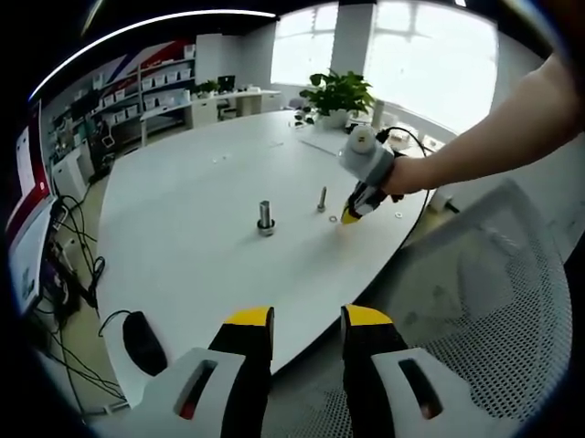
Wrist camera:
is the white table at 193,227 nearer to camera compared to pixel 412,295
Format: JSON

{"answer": false}

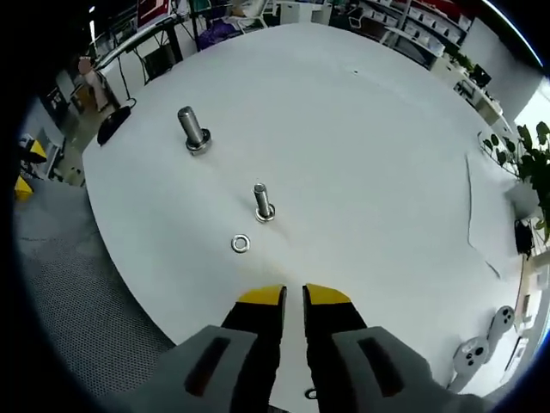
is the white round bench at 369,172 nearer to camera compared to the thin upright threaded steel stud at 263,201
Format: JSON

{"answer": false}

